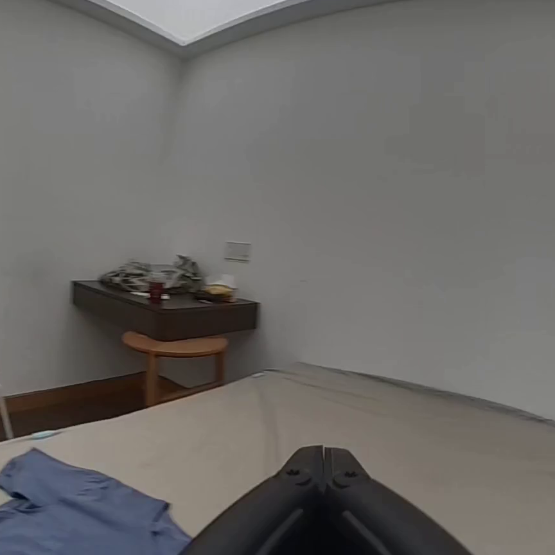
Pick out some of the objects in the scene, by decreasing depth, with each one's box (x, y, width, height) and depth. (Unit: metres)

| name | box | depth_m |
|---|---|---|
| white wall socket | [225, 242, 26, 21] | 1.947 |
| wooden stool | [122, 331, 106, 76] | 1.448 |
| dark wooden desk | [72, 281, 187, 61] | 1.437 |

